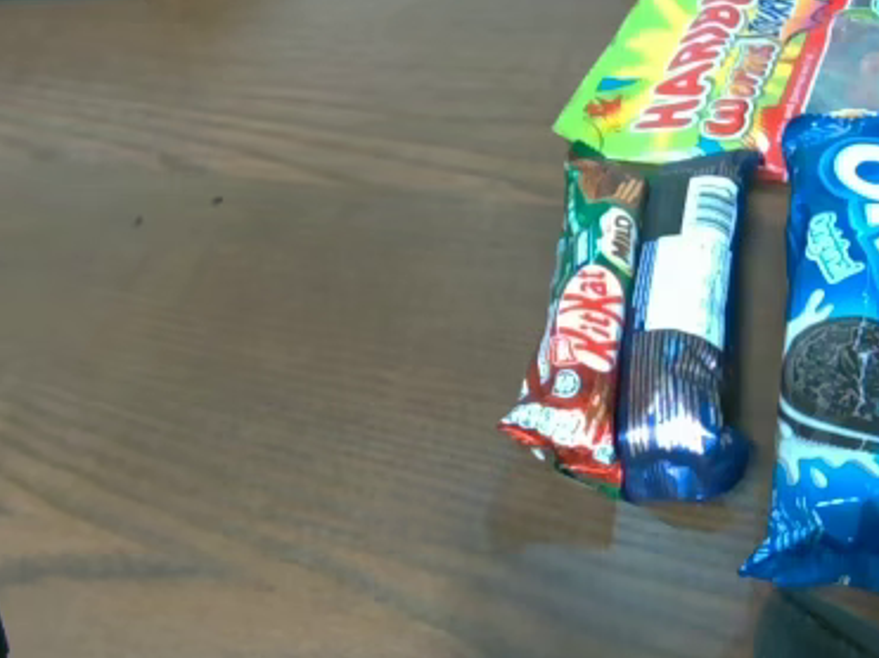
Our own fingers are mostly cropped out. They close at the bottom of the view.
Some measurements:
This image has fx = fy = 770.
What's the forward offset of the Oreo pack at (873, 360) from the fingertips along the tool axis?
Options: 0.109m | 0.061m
0.109m
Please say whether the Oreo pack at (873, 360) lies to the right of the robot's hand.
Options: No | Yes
Yes
